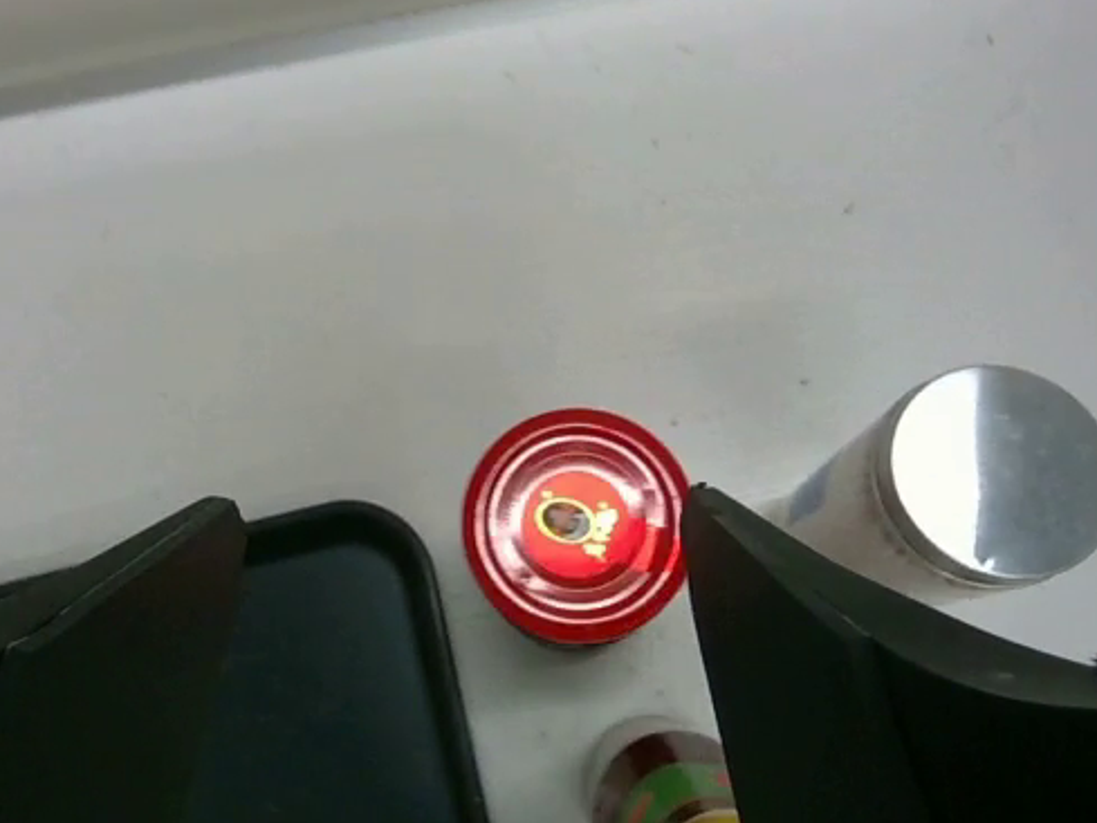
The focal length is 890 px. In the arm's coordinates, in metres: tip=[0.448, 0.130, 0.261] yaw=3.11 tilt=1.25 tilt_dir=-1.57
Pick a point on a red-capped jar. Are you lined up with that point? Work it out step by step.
Red-capped jar: pixel (577, 494)
Where the gripper would land if it went straight down: (513, 603)
Error right in the image ≈ 0.019 m
Error up in the image ≈ 0.030 m
Image right, in the arm's axes = (cos(yaw), sin(yaw)) = (cos(3.11), sin(3.11)) = (-1.000, 0.032)
Image up, in the arm's axes = (-sin(yaw), cos(yaw)) = (-0.032, -1.000)
Move = error right · image right + error up · image up = 0.019 · (-1.000, 0.032) + 0.030 · (-0.032, -1.000) = (-0.020, -0.029) m
New position = tip + move = (0.448, 0.130) + (-0.020, -0.029) = (0.428, 0.101) m
Length of the move = √((-0.020)² + (-0.029)²) = 0.035 m
Lined up (within 0.02 m)? 0.035 ≥ 0.02, so no
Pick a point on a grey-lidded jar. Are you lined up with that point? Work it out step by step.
Grey-lidded jar: pixel (981, 487)
Where the gripper would land if it went straight down: (513, 603)
Error right in the image ≈ 0.123 m
Error up in the image ≈ 0.024 m
Image right, in the arm's axes = (cos(yaw), sin(yaw)) = (cos(3.11), sin(3.11)) = (-1.000, 0.032)
Image up, in the arm's axes = (-sin(yaw), cos(yaw)) = (-0.032, -1.000)
Move = error right · image right + error up · image up = 0.123 · (-1.000, 0.032) + 0.024 · (-0.032, -1.000) = (-0.124, -0.020) m
New position = tip + move = (0.448, 0.130) + (-0.124, -0.020) = (0.324, 0.110) m
Length of the move = √((-0.124)² + (-0.020)²) = 0.126 m
Lined up (within 0.02 m)? 0.126 ≥ 0.02, so no
